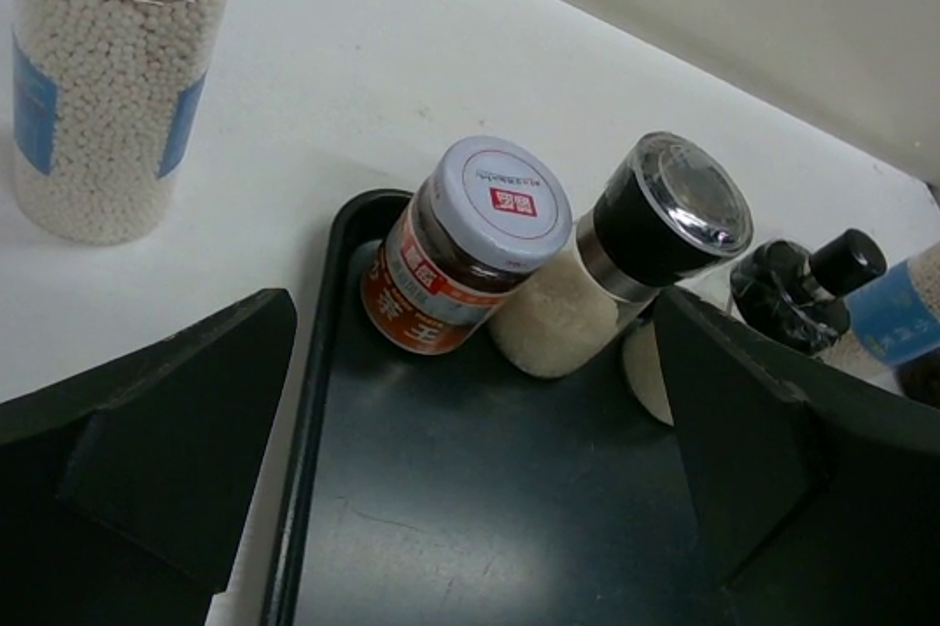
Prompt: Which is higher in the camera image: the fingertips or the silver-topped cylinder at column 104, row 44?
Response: the silver-topped cylinder at column 104, row 44

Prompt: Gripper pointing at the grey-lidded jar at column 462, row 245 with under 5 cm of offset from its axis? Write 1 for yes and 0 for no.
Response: 0

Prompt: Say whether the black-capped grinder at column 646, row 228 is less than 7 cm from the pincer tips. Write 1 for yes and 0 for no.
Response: 0

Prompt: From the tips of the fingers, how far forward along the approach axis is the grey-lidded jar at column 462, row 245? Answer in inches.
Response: 3.2 in

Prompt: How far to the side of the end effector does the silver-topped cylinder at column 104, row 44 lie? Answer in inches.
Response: 4.4 in to the left

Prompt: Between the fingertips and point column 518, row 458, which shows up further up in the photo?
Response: the fingertips

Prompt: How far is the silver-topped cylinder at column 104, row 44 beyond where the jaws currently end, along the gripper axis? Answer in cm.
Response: 8.7 cm

